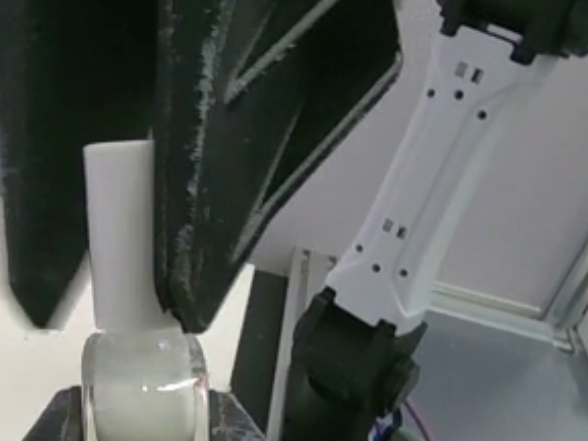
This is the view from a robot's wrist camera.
Between pixel column 334, row 328 and pixel column 247, row 147, which is further from where the shot was taken?

Pixel column 334, row 328

Does the camera see pixel column 584, row 147 at a greater distance than pixel column 80, row 299? Answer yes or no.

Yes

Estimate how far from the lens pixel column 369, row 25 is. No need to be exact.

0.16 m

